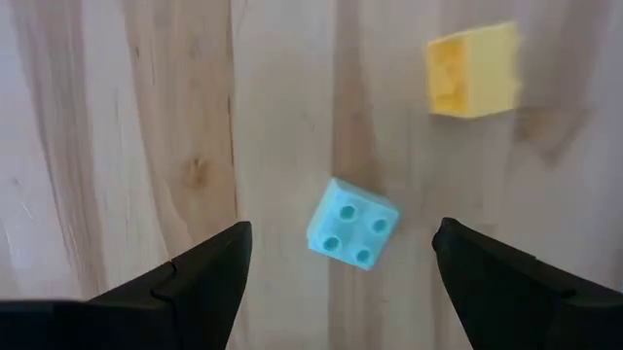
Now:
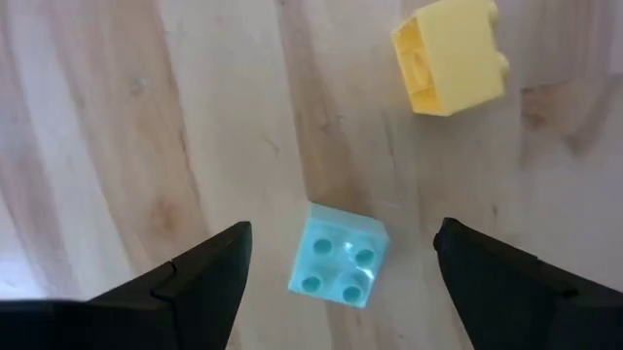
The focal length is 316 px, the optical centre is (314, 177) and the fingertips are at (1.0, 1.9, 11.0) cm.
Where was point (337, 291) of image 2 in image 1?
[352, 252]
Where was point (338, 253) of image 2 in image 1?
[358, 220]
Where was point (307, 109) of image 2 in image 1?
[346, 95]
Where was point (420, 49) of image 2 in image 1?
[455, 62]
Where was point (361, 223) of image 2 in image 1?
[377, 198]
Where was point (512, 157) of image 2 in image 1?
[500, 160]
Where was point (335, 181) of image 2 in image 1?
[357, 160]
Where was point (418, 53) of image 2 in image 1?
[451, 66]
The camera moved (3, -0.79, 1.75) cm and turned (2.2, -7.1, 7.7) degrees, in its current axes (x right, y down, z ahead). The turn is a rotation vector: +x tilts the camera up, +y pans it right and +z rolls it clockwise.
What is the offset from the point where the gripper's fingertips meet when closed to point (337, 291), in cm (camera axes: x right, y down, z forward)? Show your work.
Same point in image 1: (352, 252)
Lens distortion: small
Without the rotation = (352, 252) rotated by (-2.2, 7.1, -7.7) degrees = (404, 258)
Shift in x = 404 - 337 = 67 px
Pixels from centre = 404 - 314 = 90 px
Depth = (focal length × move right - pixels from centre × move ahead) / shift = (316 × 3 - 90 × 1.75) / 67 = (948 - 157.5) / 67 = 790.5 / 67 = 11.8 cm
Right of the camera = (x - centre x) × depth / focal length = (337 - 314) × 11.8 / 316 = 0.9 cm
Down from the camera = (y - centre y) × depth / focal length = (291 - 177) × 11.8 / 316 = 4.3 cm
Offset = (right, down, depth) - fingertips = (0.9, 4.3, 11.8) - (1.0, 1.9, 11.0) = (-0.1, 2.4, 0.8) cm
Would closing now pinch that exact spot? no
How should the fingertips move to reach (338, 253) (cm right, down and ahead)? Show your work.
Same point in image 1: (358, 220)
Lens distortion: small
Without the rotation = (358, 220) rotated by (-2.2, 7.1, -7.7) degrees = (406, 225)
Shift in x = 406 - 338 = 68 px
Pixels from centre = 406 - 314 = 92 px
Depth = (focal length × move right - pixels from centre × move ahead) / shift = (316 × 3 - 92 × 1.75) / 68 = (948 - 161) / 68 = 787 / 68 = 11.6 cm
Right of the camera = (x - centre x) × depth / focal length = (338 - 314) × 11.6 / 316 = 0.9 cm
Down from the camera = (y - centre y) × depth / focal length = (253 - 177) × 11.6 / 316 = 2.8 cm
Offset = (right, down, depth) - fingertips = (0.9, 2.8, 11.6) - (1.0, 1.9, 11.0) = (-0.1, 0.9, 0.6) cm
Would closing now pinch that exact spot? maybe
